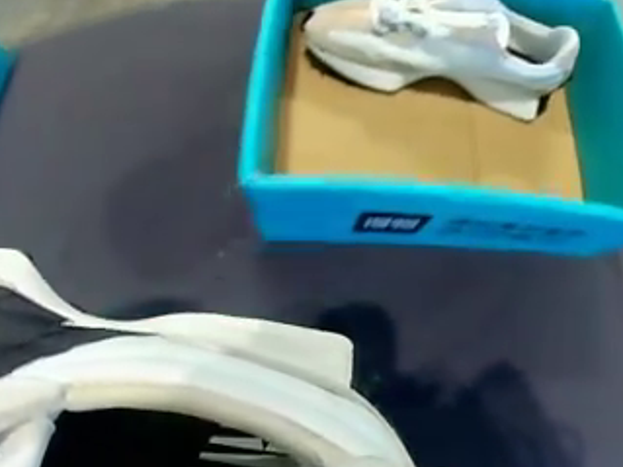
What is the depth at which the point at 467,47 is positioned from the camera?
347mm

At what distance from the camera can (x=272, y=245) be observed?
39.2 cm

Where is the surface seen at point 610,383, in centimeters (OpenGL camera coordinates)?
(34.1, -16.4, -35.8)

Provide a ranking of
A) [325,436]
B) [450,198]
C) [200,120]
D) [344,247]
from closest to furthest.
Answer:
[325,436] < [450,198] < [344,247] < [200,120]

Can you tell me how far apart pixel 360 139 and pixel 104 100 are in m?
0.31

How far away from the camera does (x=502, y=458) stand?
338 mm

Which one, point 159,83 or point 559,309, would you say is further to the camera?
point 159,83

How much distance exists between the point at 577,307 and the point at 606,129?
21.3 cm

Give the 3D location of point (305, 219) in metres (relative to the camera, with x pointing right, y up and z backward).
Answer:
(-0.005, 0.011, -0.327)

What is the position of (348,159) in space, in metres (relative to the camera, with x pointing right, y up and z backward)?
(0.035, 0.075, -0.411)

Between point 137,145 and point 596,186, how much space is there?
514mm

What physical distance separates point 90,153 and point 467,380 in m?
0.48

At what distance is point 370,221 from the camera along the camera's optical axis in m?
0.32

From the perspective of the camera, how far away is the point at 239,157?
416 mm

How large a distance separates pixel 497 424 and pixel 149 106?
51.1 centimetres

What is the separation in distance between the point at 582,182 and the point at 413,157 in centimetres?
21.6

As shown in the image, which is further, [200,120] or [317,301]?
[200,120]

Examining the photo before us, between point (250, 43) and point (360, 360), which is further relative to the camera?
point (250, 43)

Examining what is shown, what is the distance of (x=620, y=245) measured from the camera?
0.33 metres

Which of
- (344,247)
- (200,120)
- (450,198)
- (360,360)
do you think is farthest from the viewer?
(200,120)

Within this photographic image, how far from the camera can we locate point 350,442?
0.246 feet

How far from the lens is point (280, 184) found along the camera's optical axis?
0.846 ft

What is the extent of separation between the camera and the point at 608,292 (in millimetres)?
387
